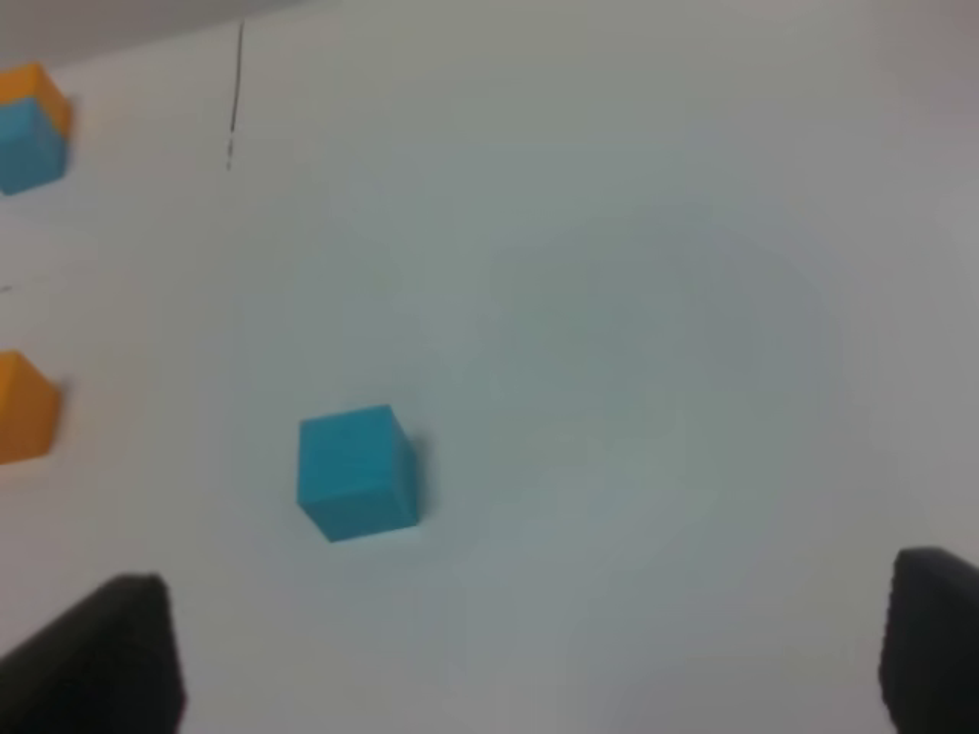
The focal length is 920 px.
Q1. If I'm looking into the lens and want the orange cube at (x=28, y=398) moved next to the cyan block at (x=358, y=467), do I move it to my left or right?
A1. left

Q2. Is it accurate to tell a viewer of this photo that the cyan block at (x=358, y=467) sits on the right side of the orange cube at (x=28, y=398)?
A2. yes

